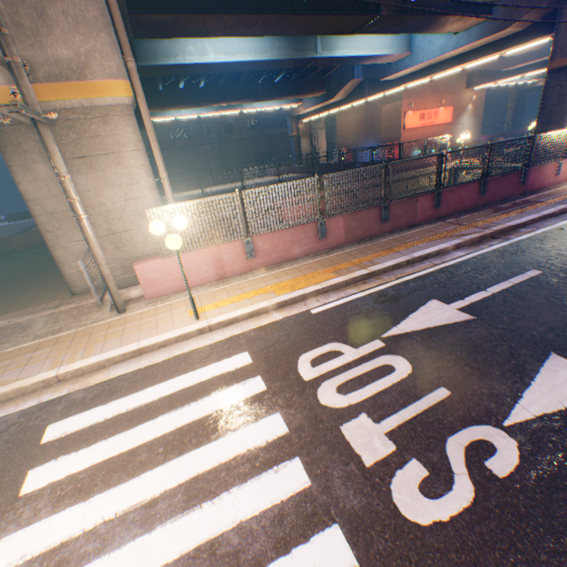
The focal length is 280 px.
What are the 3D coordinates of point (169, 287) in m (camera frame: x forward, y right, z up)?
(7.43, -2.98, -0.10)

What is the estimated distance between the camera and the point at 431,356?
14.7 ft

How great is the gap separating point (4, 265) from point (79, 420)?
12.9m

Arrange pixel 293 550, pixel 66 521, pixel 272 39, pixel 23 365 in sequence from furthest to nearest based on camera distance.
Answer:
1. pixel 272 39
2. pixel 23 365
3. pixel 66 521
4. pixel 293 550

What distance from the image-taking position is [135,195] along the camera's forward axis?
25.3 feet

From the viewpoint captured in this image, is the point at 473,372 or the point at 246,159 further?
the point at 246,159

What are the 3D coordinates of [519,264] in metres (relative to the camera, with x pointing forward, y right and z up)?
(6.84, 5.70, 0.46)

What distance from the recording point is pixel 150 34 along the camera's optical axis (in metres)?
11.1

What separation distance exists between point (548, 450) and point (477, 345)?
178 centimetres

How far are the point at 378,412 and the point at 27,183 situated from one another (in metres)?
8.99

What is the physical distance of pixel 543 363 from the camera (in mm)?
4047

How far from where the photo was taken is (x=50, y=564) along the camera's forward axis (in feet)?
8.87

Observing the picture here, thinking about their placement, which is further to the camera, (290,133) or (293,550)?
(290,133)

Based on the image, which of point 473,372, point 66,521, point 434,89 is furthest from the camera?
point 434,89

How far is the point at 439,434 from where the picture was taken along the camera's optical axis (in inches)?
131

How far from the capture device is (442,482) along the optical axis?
287cm

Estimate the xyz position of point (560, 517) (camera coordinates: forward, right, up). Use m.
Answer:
(2.50, 2.44, -2.06)

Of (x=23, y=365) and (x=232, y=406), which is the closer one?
(x=232, y=406)

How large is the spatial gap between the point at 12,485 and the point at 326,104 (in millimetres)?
36357

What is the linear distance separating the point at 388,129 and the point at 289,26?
23.0 metres

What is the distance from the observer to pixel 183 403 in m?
4.32

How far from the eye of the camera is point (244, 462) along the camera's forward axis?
132 inches

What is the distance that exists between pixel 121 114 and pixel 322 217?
234 inches
